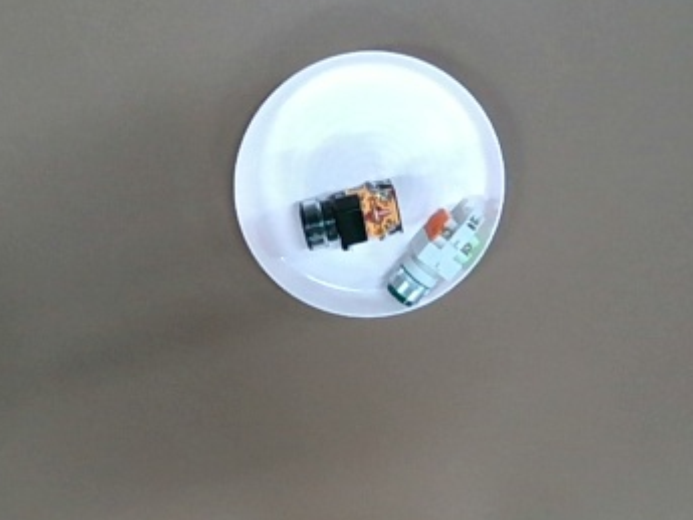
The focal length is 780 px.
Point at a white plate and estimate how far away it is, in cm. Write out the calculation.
Pixel: (360, 117)
Endpoints: (236, 184), (503, 184)
Size in pixels = 503 - 236 = 267 px
Actual size ≈ 18.5 cm
Distance = focal length × actual size / size in pixels = 780 × 18.5 / 267 = 54.0 cm
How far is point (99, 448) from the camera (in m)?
0.625
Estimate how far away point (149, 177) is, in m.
0.543
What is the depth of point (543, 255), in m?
0.574
